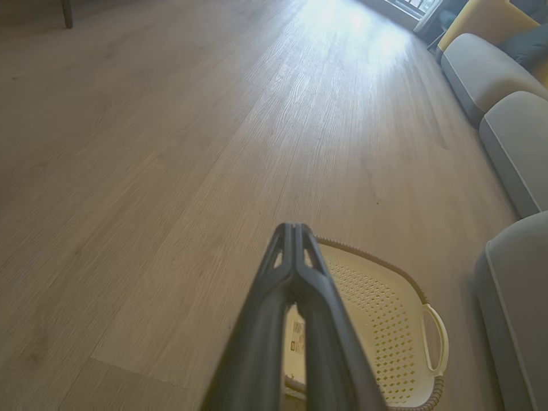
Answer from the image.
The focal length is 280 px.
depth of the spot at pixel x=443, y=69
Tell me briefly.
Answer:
Maybe 2.271 m.
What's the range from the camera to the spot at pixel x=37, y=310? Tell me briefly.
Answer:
0.443 m from the camera.
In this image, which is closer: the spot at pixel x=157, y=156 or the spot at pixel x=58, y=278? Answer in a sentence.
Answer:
The spot at pixel x=58, y=278 is closest.
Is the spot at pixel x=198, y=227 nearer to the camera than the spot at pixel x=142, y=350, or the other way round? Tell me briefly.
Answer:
The spot at pixel x=142, y=350, it seems.
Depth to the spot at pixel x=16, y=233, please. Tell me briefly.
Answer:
Estimated at 0.498 m.
